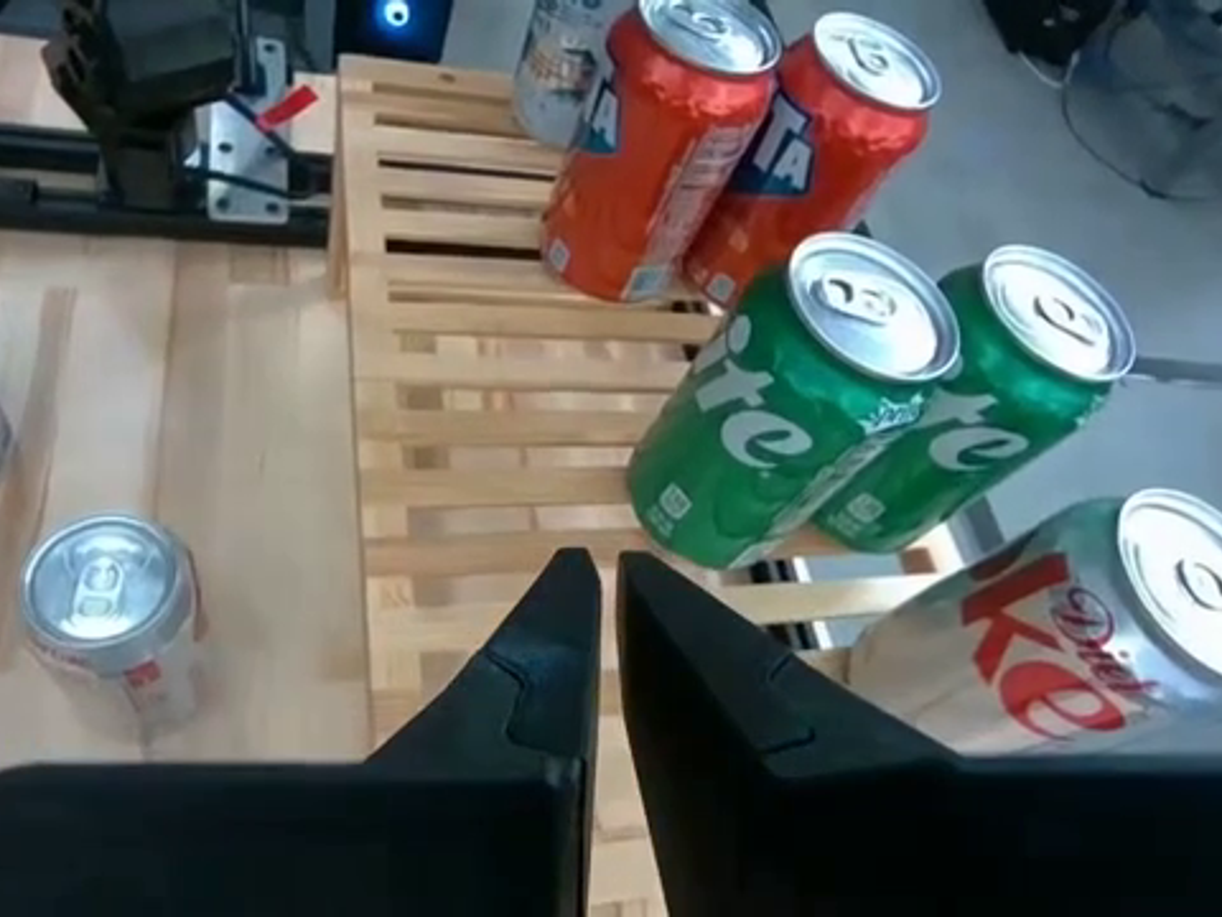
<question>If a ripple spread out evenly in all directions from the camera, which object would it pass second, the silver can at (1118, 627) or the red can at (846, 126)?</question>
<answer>the red can</answer>
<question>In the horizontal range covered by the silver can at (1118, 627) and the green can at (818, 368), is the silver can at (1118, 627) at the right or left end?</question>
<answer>right</answer>
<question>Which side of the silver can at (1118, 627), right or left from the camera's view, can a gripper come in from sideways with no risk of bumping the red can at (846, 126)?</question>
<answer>right</answer>
